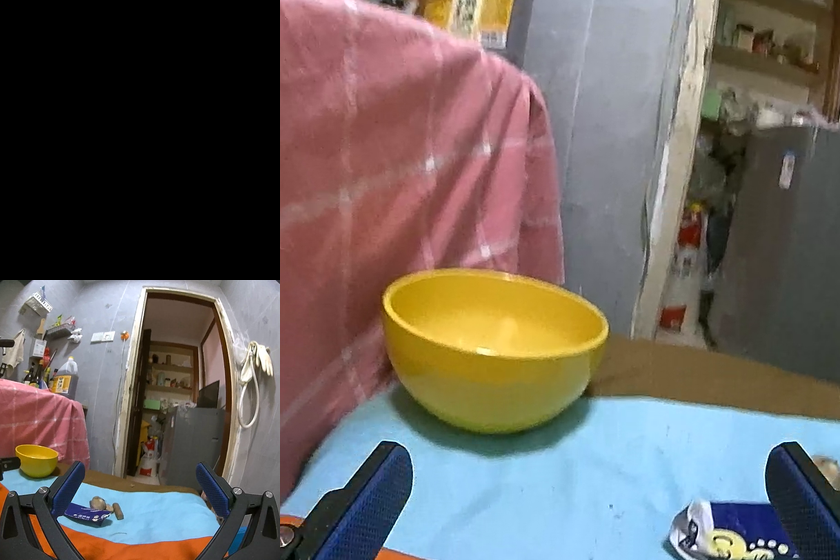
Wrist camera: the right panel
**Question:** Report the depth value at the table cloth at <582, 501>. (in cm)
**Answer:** Approx. 19.3 centimetres.

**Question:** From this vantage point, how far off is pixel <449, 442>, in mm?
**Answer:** Approx. 223 millimetres.

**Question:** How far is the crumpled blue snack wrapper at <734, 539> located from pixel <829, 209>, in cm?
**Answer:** Approx. 106.0 centimetres.

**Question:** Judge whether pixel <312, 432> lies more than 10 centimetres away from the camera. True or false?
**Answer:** True.

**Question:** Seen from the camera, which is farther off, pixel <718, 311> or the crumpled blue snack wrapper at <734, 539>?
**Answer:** Pixel <718, 311>.

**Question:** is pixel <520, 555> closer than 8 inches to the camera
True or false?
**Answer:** True.

